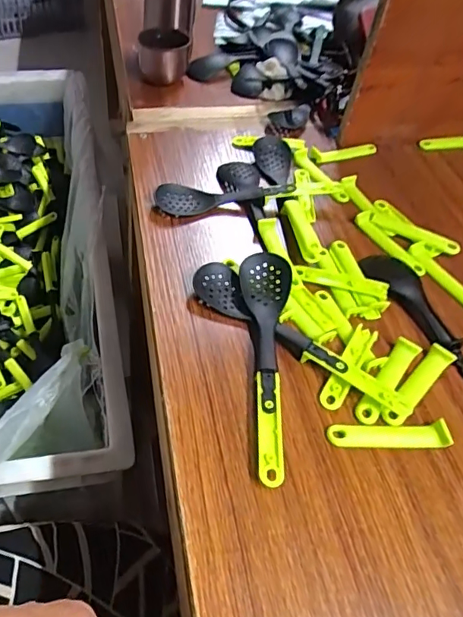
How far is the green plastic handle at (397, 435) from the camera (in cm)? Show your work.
Edges: (328, 440), (450, 433)
Real span ≈ 8.0 cm
Span in pixels = √((450 - 328)² + (440 - 433)²) = 122 px
Focal length ≈ 500 px
Distance = focal length × real span / span in pixels = 500 × 8.0 / 122 = 32.8 cm
